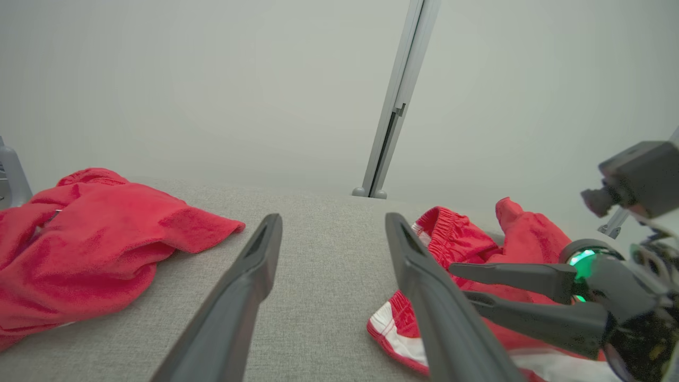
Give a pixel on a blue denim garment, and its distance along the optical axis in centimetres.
I can't spot any blue denim garment.
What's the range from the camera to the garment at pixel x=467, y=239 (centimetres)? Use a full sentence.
The distance from the camera to the garment at pixel x=467, y=239 is 27.3cm.
